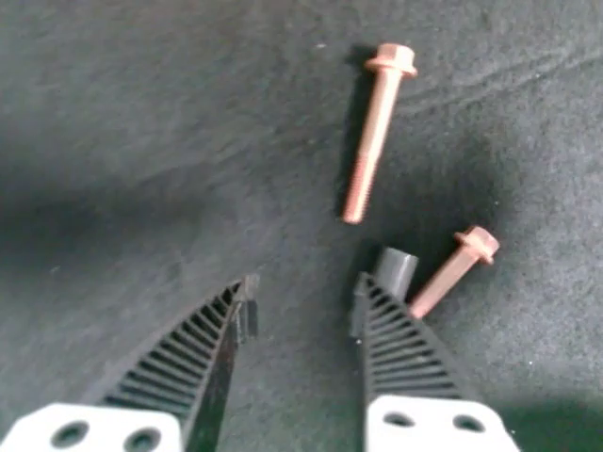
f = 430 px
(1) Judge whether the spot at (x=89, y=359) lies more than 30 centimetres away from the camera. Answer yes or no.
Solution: No.
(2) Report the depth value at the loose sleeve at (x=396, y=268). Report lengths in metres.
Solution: It's roughly 0.175 metres from the lens.
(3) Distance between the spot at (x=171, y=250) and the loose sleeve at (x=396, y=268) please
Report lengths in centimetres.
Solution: roughly 9.3 centimetres
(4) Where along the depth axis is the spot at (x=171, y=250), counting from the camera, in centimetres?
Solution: It's about 17.8 centimetres away.
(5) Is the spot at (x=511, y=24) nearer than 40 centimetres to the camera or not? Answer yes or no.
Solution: Yes.
